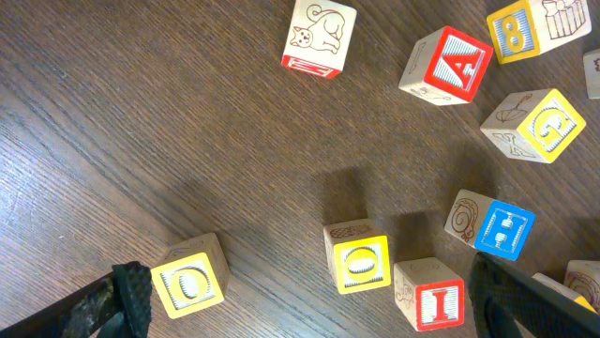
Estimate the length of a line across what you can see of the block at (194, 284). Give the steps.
Physical span ≈ 3.9 cm
Edges: (179, 244), (203, 308)
Span in the image = √((203 − 179)² + (308 − 244)²) = 68 px
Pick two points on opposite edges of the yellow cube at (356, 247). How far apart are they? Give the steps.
Physical span ≈ 4.0 cm
Edges: (352, 222), (364, 290)
Span in the image = √((364 − 352)² + (290 − 222)²) = 69 px
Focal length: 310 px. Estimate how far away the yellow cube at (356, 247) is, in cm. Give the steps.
Depth = focal length × physical span ÷ span in the image = 310 × 4.0 ÷ 69 = 18.0 cm
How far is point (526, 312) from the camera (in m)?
0.065
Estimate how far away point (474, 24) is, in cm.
19.0
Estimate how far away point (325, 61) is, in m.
0.153
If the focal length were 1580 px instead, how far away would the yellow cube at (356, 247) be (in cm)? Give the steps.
Depth = focal length × physical span ÷ span in the image = 1580 × 4.0 ÷ 69 = 91.6 cm
